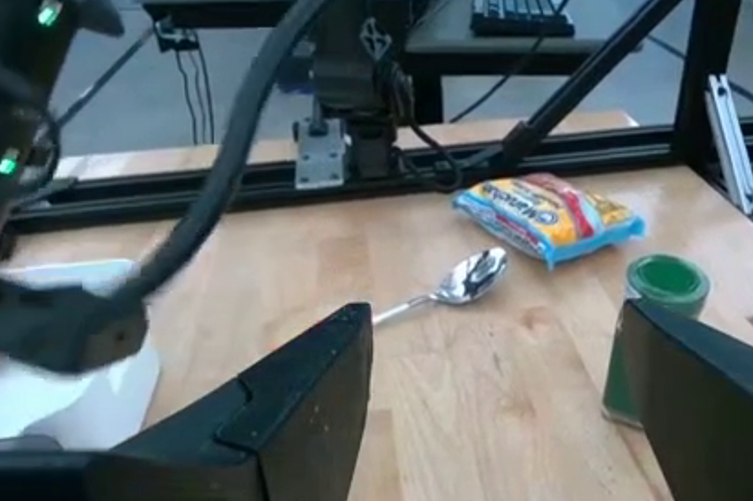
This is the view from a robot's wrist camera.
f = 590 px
jaw tips to the spoon forward along the gripper's axis = 34 centimetres
